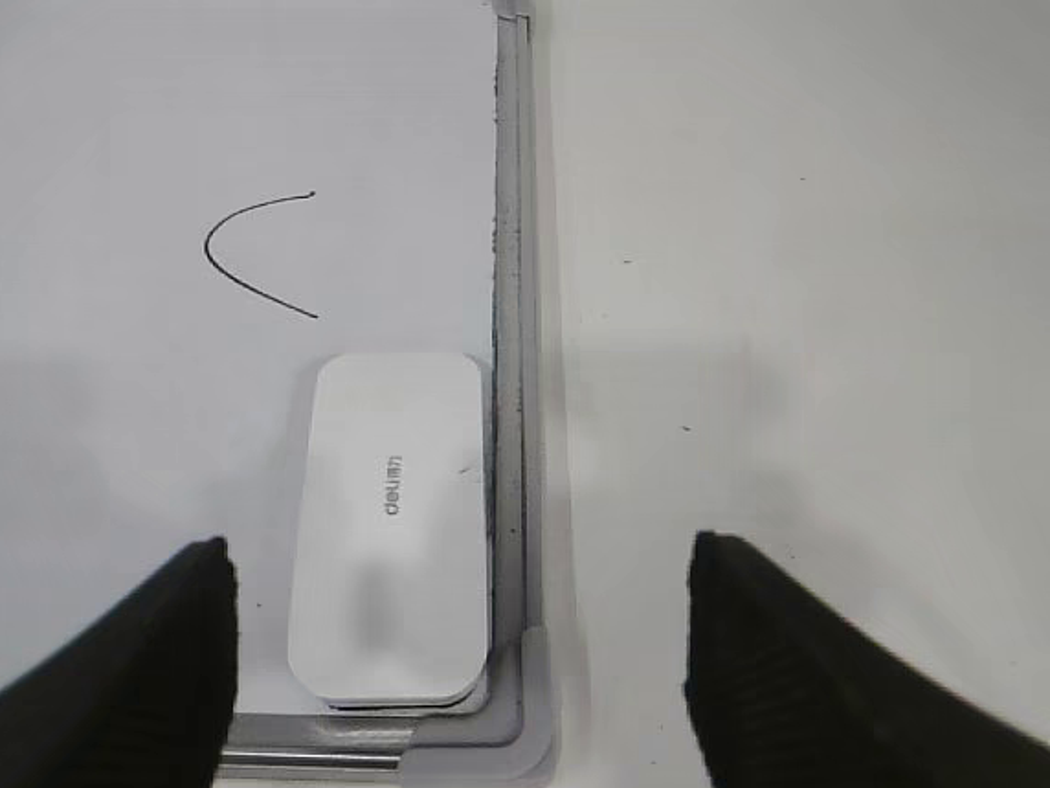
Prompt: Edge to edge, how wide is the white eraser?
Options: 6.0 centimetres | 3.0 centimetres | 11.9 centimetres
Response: 6.0 centimetres

